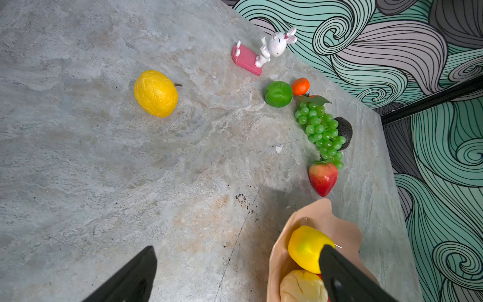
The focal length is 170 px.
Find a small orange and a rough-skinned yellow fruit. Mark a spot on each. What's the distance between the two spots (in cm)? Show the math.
Small orange: at (300, 86), depth ≈ 41.7 cm
Rough-skinned yellow fruit: at (156, 93), depth ≈ 21.6 cm
Difference in the image plane ≈ 27.3 cm
Depth difference = 41.7 - 21.6 = 20.1 cm
Total distance = √(difference in the image plane² + depth difference²) = √(27.3² + 20.1²) = 33.9 cm
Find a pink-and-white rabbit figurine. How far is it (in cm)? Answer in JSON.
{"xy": [272, 48], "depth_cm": 33.9}
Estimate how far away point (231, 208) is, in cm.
27.6
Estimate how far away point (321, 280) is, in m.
0.245
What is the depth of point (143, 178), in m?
0.226
